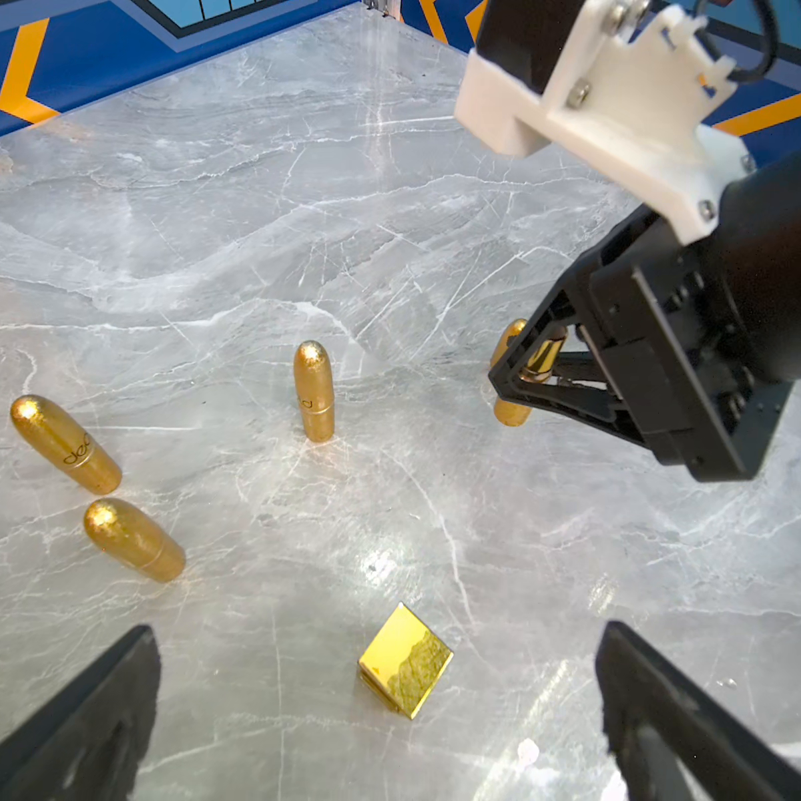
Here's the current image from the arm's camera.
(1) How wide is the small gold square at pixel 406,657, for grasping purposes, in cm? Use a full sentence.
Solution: The real width of the small gold square at pixel 406,657 is roughly 2.3 centimeters.
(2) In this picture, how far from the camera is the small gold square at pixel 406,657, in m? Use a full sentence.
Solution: The camera is separated from the small gold square at pixel 406,657 by 0.144 meters.
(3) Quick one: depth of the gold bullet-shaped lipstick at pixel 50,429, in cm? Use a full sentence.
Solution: The camera is separated from the gold bullet-shaped lipstick at pixel 50,429 by 19.3 centimeters.
